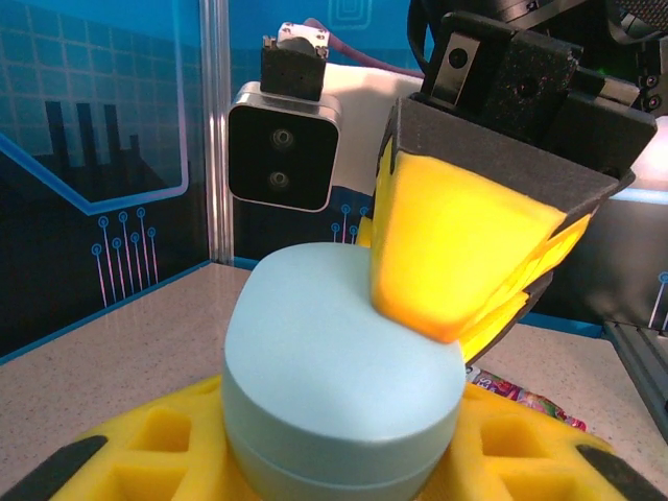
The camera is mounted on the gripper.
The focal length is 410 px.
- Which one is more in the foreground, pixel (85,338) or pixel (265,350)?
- It looks like pixel (265,350) is nearer.
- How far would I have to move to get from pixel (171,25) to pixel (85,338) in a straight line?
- I get 52 cm.
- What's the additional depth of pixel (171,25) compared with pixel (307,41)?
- That's about 52 cm.
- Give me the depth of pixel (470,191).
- Roughly 8 cm.
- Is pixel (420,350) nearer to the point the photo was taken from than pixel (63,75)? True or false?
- true
